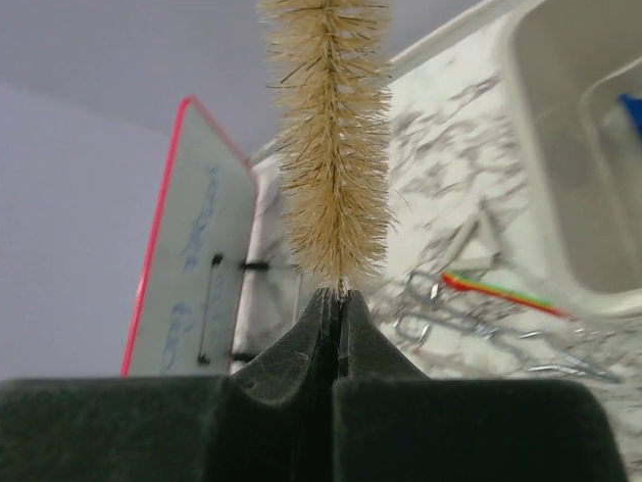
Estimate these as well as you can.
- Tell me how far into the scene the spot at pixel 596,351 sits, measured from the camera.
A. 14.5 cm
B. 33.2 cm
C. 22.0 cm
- B
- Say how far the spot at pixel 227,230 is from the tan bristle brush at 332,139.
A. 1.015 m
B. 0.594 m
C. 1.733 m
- B
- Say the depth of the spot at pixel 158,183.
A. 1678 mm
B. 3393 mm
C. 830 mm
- C
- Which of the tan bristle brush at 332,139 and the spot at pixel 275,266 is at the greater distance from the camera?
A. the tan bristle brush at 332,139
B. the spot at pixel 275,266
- B
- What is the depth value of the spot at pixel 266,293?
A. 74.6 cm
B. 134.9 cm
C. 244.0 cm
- A
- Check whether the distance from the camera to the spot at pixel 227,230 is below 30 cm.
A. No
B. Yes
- A
